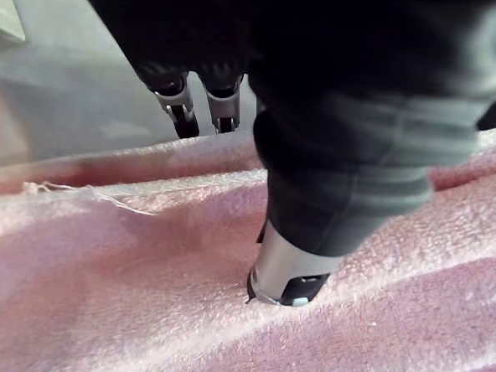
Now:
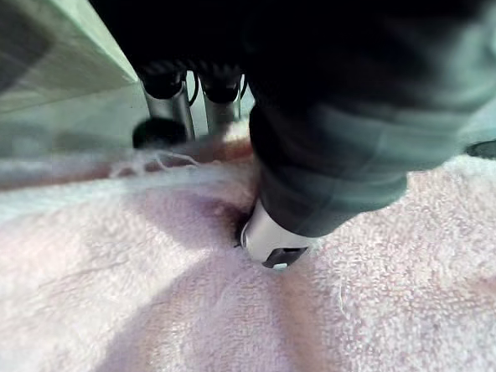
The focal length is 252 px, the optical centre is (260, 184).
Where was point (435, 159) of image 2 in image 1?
on the gripper
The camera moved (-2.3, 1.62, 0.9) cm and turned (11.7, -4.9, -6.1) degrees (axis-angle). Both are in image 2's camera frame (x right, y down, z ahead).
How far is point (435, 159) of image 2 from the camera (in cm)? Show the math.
Same point in image 1: it moves with the camera, so can't triangulate
Depth by eye ≈ 5.7 cm
